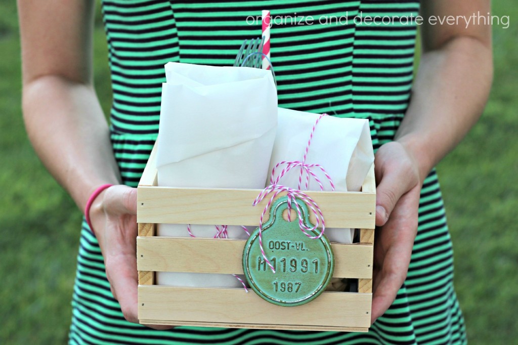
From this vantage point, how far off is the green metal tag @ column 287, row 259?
27.3 in

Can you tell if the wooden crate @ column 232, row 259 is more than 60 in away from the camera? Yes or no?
no

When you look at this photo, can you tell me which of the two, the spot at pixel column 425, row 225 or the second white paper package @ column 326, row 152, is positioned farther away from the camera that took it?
the spot at pixel column 425, row 225

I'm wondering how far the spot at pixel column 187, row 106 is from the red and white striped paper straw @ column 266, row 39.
3.8 in

